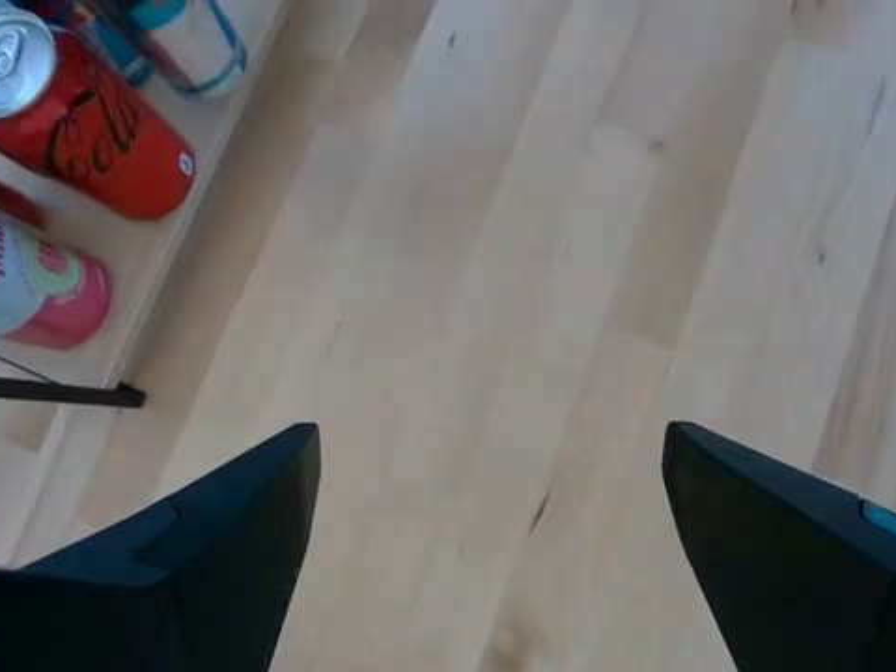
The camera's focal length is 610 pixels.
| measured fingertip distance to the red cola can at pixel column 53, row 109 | 0.28 m |
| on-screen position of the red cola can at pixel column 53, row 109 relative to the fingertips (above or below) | above |
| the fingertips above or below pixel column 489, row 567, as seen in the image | above |
